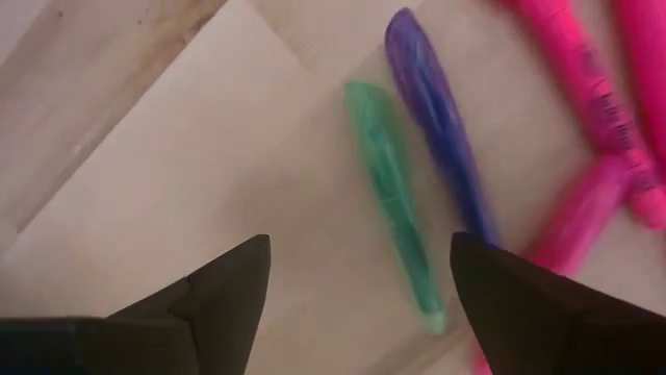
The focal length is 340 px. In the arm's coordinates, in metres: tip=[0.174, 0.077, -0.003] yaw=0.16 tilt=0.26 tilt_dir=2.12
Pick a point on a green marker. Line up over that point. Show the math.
Green marker: at (368, 99)
Going straight down, the gripper lands at: (362, 238)
Gap right in the image ≈ 0.002 m
Gap up in the image ≈ 0.047 m
Image right, in the arm's axes = (cos(yaw), sin(yaw)) = (cos(0.16), sin(0.16)) = (0.987, 0.159)
Image up, in the arm's axes = (-sin(yaw), cos(yaw)) = (-0.159, 0.987)
Move = gap right × image right + gap up × image up = 0.002 × (0.987, 0.159) + 0.047 × (-0.159, 0.987) = (-0.005, 0.047) m
Target = tip + move = (0.174, 0.077) + (-0.005, 0.047) = (0.169, 0.124) m
Distance to move = √((-0.005)² + 0.047²) = 0.047 m
Lined up before the move (within 0.02 m)? 0.047 ≥ 0.02, so no
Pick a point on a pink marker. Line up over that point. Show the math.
Pink marker: at (609, 121)
Going straight down, the gripper lands at: (362, 238)
Gap right in the image ≈ 0.074 m
Gap up in the image ≈ 0.040 m
Image right, in the arm's axes = (cos(yaw), sin(yaw)) = (cos(0.16), sin(0.16)) = (0.987, 0.159)
Image up, in the arm's axes = (-sin(yaw), cos(yaw)) = (-0.159, 0.987)
Move = gap right × image right + gap up × image up = 0.074 × (0.987, 0.159) + 0.040 × (-0.159, 0.987) = (0.067, 0.051) m
Target = tip + move = (0.174, 0.077) + (0.067, 0.051) = (0.241, 0.128) m
Distance to move = √(0.067² + 0.051²) = 0.084 m
Lined up before the move (within 0.02 m)? 0.084 ≥ 0.02, so no
